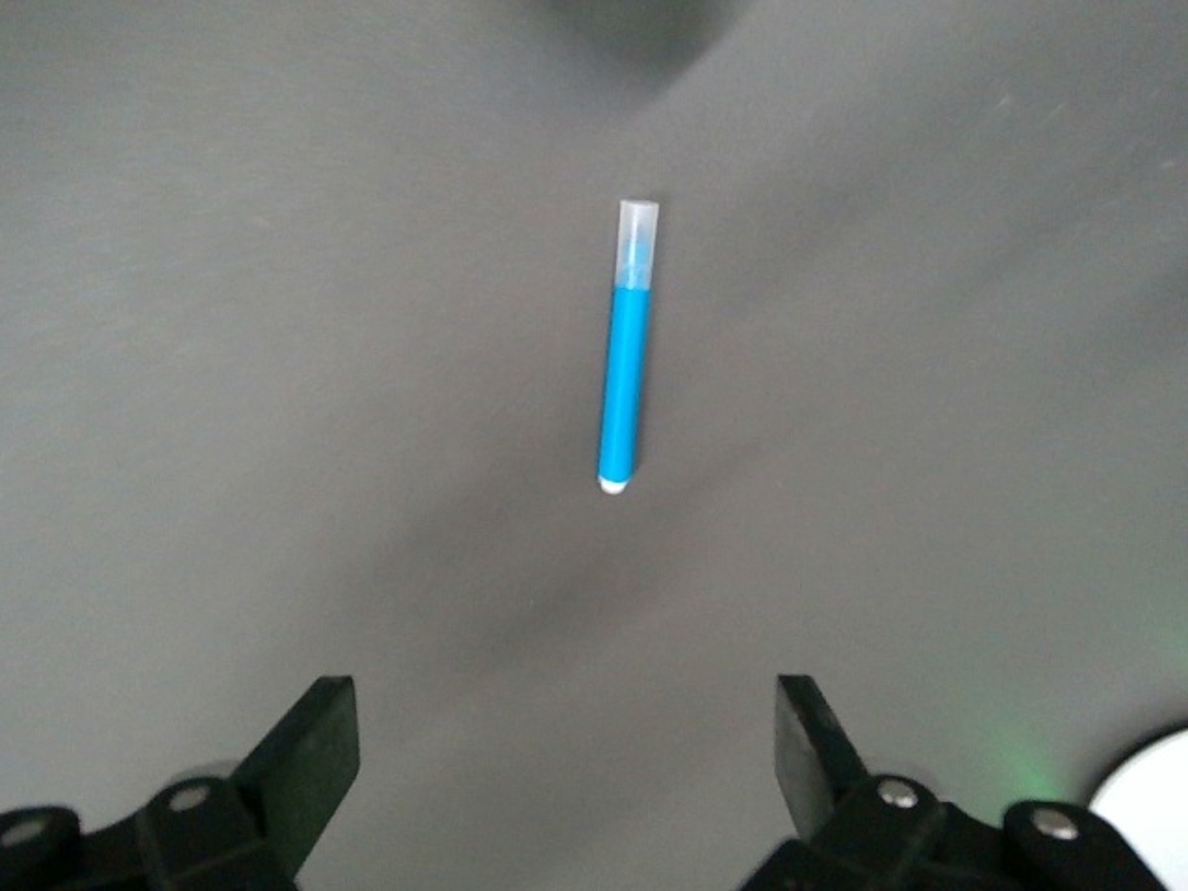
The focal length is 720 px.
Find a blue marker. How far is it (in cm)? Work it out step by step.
Position in the image: (626, 346)
Edge pixels: (615, 493), (639, 201)
Size in the image = √((639 - 615)² + (493 - 201)²) = 293 px
Real size ≈ 13.1 cm
Distance from the camera = focal length · real size / size in the image = 720 · 13.1 / 293 = 32.2 cm
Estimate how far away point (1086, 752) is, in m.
0.48
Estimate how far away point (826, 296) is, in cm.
32.3
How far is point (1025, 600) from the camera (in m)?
0.42
